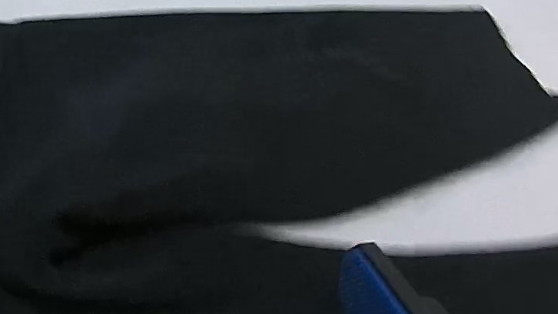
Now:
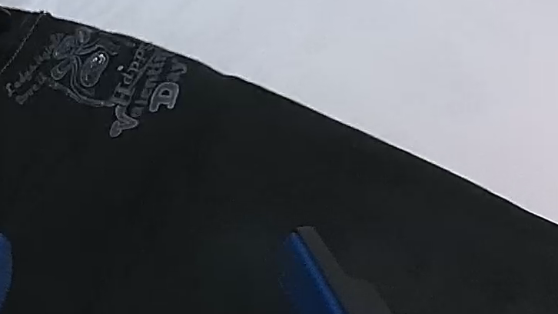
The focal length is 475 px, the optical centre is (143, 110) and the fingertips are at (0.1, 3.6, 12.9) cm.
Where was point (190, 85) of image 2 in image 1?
out of view
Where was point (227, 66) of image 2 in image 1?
[14, 18]
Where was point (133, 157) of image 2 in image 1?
out of view
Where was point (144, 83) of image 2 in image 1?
out of view
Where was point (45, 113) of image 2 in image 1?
out of view
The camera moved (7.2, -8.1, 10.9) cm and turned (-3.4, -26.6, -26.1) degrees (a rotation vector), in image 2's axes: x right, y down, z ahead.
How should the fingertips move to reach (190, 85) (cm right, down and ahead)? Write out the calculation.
In image 1: out of view, so can't triangulate
Depth by eye ≈ 28.6 cm
Right of the camera = (x − centre x) × depth / focal length = (190 − 143) × 28.6 / 475 = 2.8 cm
Down from the camera = (y − centre y) × depth / focal length = (85 − 110) × 28.6 / 475 = -1.5 cm
From the fingertips = (right, down, depth) − fingertips = (2.8, -1.5, 28.6) − (0.1, 3.6, 12.9) = (2.7, -5.1, 15.7) cm
If I closed now, would that point be between the fingertips? no
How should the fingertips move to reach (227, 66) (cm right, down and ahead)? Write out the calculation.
In image 1: (14, 18)
Lens distortion: too large to triangulate
Depth by eye ≈ 31.4 cm
Right of the camera = (x − centre x) × depth / focal length = (227 − 143) × 31.4 / 475 = 5.6 cm
Down from the camera = (y − centre y) × depth / focal length = (66 − 110) × 31.4 / 475 = -2.9 cm
From the fingertips = (right, down, depth) − fingertips = (5.6, -2.9, 31.4) − (0.1, 3.6, 12.9) = (5.5, -6.5, 18.5) cm
If I closed now, would that point be between the fingertips? no
